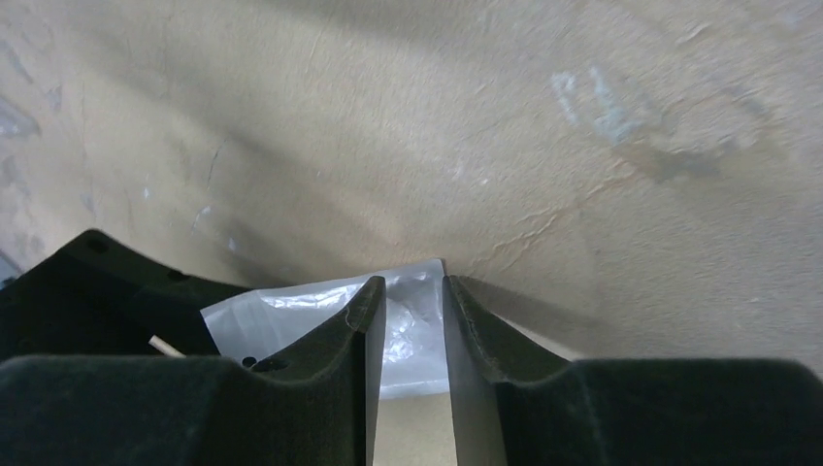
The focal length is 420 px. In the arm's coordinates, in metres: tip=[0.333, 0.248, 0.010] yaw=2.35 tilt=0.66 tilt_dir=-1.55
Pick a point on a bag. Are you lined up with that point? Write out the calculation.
Bag: at (417, 325)
Going straight down, the gripper lands at: (421, 276)
Gap right in the picture ≈ -0.001 m
Gap up in the picture ≈ -0.023 m
Picture right, in the arm's axes = (cos(yaw), sin(yaw)) = (cos(2.35), sin(2.35)) = (-0.703, 0.711)
Picture up, in the arm's axes = (-sin(yaw), cos(yaw)) = (-0.711, -0.703)
Move = gap right * picture right + gap up * picture up = -0.001 * (-0.703, 0.711) + (-0.023) * (-0.711, -0.703) = (0.017, 0.015) m
Goal = tip + move = (0.333, 0.248) + (0.017, 0.015) = (0.350, 0.263) m
Distance to move = sqrt(0.017^2 + 0.015^2) = 0.023 m
Lined up (within 0.02 m)? 0.023 >= 0.02, so no
